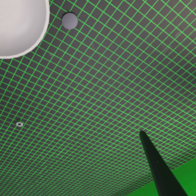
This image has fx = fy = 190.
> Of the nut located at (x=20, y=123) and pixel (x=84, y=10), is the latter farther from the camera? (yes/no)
No
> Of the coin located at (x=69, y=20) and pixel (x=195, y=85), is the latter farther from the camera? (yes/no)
Yes
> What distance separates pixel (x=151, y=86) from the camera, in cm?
Roughly 29.3 centimetres from the viewpoint.
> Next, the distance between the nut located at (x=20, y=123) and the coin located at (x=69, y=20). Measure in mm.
It's about 186 millimetres.
